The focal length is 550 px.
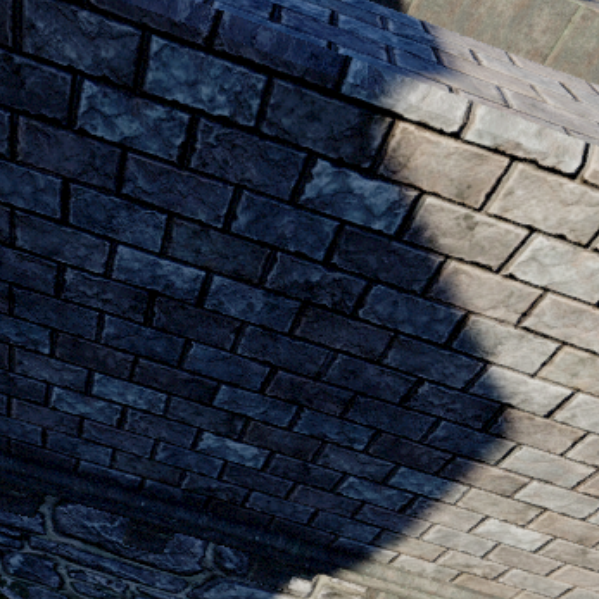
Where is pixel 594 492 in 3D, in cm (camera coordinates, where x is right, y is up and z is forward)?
(134, -89, 269)

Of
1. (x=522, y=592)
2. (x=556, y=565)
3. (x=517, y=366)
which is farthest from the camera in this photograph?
(x=522, y=592)

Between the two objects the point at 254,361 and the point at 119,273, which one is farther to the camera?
the point at 254,361

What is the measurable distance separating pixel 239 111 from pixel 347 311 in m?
0.84

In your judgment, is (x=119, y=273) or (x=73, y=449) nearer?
(x=119, y=273)

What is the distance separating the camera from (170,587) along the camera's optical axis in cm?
491

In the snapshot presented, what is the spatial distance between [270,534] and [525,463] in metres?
1.43

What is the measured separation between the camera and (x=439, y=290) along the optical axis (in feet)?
6.65

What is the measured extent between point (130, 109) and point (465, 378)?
161cm

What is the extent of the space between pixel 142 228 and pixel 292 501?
1.76m

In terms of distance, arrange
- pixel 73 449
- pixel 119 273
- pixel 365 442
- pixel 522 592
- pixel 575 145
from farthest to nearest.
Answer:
pixel 522 592, pixel 73 449, pixel 365 442, pixel 119 273, pixel 575 145

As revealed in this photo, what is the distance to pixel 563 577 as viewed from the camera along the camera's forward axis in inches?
126

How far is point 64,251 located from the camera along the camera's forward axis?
2.01 m

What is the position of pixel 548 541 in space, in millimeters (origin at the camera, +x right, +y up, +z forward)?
(1256, -1243, 2977)

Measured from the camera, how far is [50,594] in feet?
17.3

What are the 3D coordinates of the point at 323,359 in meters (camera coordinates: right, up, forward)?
(0.09, -0.25, 2.28)

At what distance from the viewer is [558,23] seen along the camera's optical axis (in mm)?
5112

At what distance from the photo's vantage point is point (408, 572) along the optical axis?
3282 mm

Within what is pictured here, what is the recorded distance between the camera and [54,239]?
6.50ft

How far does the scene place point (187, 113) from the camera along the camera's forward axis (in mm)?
1666

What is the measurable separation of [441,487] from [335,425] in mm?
663

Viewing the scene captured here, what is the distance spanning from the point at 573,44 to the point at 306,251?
4543 millimetres

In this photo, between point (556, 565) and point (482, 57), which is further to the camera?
point (556, 565)
